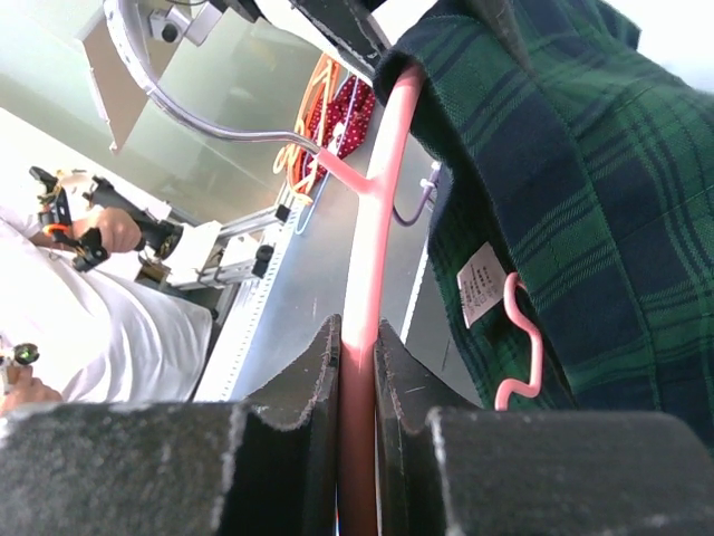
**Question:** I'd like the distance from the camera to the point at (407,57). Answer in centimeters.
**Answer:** The point at (407,57) has a depth from the camera of 14.4 centimeters.

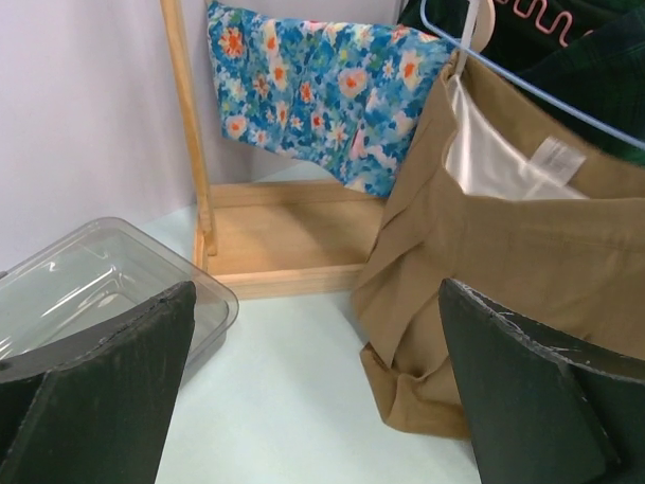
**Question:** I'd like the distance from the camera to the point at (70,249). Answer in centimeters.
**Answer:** The point at (70,249) has a depth from the camera of 62.0 centimeters.

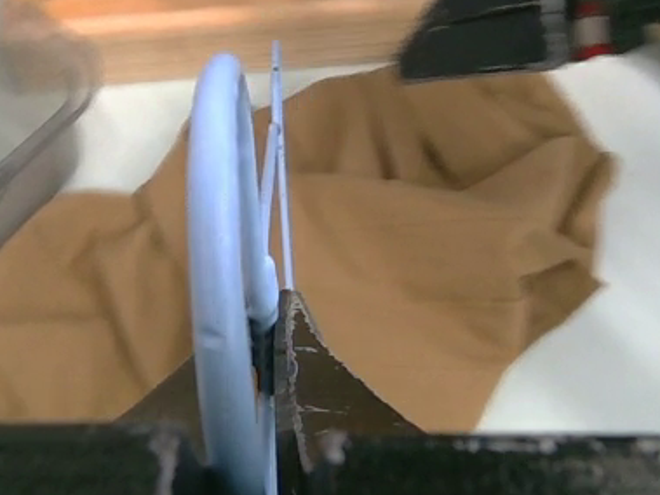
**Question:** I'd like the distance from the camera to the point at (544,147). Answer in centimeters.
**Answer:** The point at (544,147) has a depth from the camera of 40.3 centimeters.

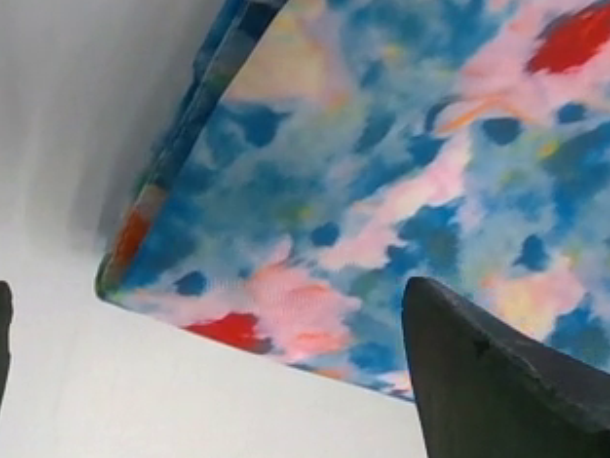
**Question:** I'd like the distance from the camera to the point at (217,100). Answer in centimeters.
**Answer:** The point at (217,100) has a depth from the camera of 14.8 centimeters.

